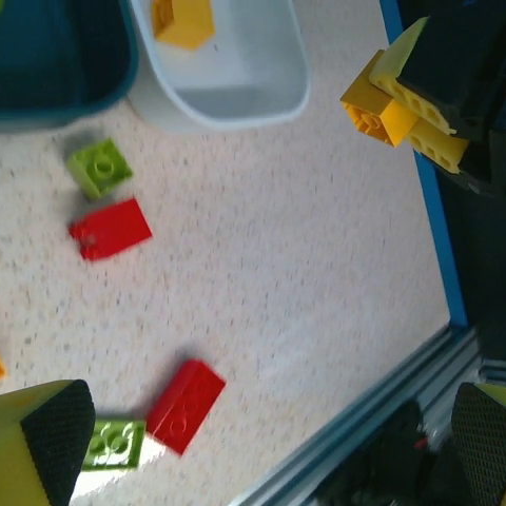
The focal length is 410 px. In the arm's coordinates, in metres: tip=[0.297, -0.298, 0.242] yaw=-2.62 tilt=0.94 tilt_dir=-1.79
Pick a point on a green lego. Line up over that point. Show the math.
Green lego: at (99, 168)
Going straight down, the gripper lands at: (32, 347)
Gap right in the picture ~ 0.028 m
Gap up in the picture ~ 0.123 m
Picture right, in the arm's axes = (cos(yaw), sin(yaw)) = (cos(-2.62), sin(-2.62)) = (-0.867, -0.498)
Picture up, in the arm's axes = (-sin(yaw), cos(yaw)) = (0.498, -0.867)
Move = gap right * picture right + gap up * picture up = 0.028 * (-0.867, -0.498) + 0.123 * (0.498, -0.867) = (0.037, -0.121) m
Target = tip + move = (0.297, -0.298) + (0.037, -0.121) = (0.334, -0.419) m
Distance to move = sqrt(0.037**2 + (-0.121)**2) = 0.127 m
Lined up before moving (within 0.02 m)? 0.127 >= 0.02, so no
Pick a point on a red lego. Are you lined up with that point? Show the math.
Red lego: at (176, 416)
Going straight down, the gripper lands at: (32, 347)
Gap right in the picture ~ 0.095 m
Gap up in the picture ~ -0.051 m
Picture right, in the arm's axes = (cos(yaw), sin(yaw)) = (cos(-2.62), sin(-2.62)) = (-0.867, -0.498)
Picture up, in the arm's axes = (-sin(yaw), cos(yaw)) = (0.498, -0.867)
Move = gap right * picture right + gap up * picture up = 0.095 * (-0.867, -0.498) + (-0.051) * (0.498, -0.867) = (-0.108, -0.003) m
Target = tip + move = (0.297, -0.298) + (-0.108, -0.003) = (0.189, -0.301) m
Distance to move = sqrt((-0.108)**2 + (-0.003)**2) = 0.108 m
Lined up (within 0.02 m)? 0.108 >= 0.02, so no
